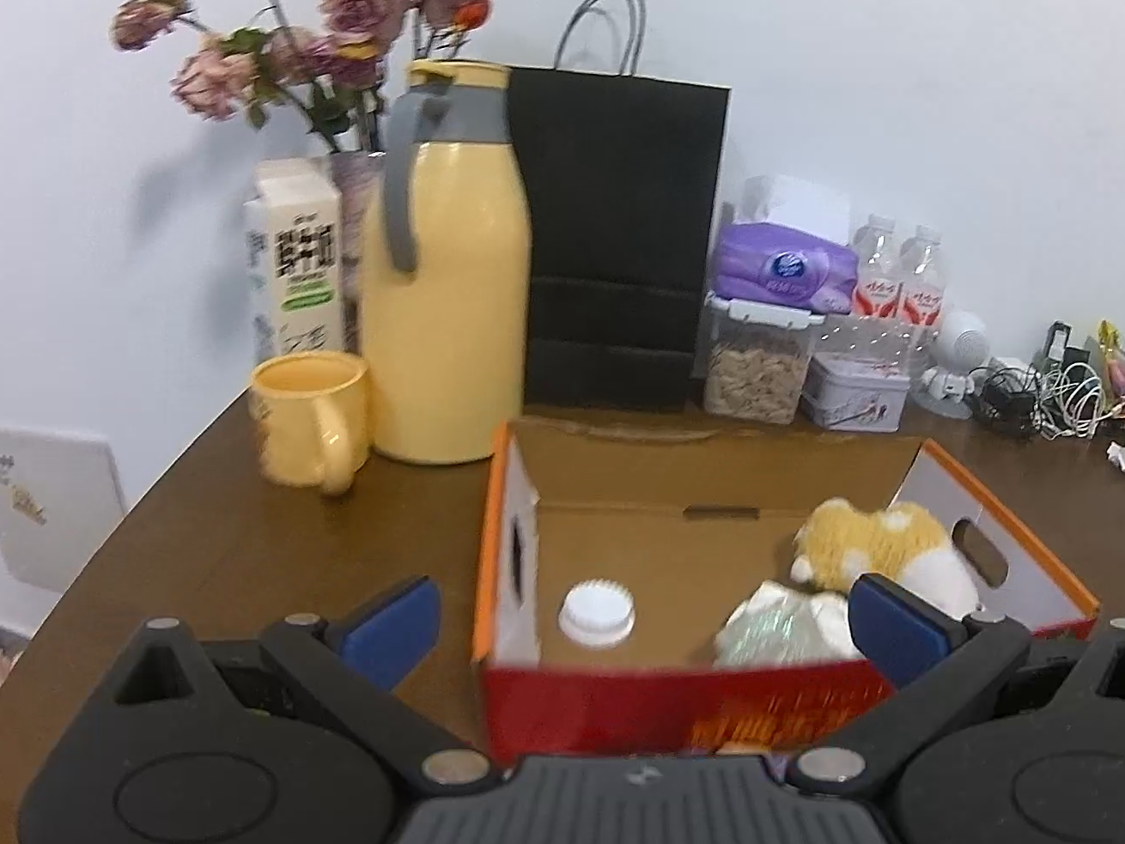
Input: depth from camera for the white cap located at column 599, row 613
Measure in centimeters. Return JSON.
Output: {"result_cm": 33.8}
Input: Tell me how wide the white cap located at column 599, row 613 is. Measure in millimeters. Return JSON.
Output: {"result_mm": 41}
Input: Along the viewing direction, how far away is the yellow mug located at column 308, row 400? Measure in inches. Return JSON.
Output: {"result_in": 16.0}
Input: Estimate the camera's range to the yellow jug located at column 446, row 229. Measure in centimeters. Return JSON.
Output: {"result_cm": 42.3}
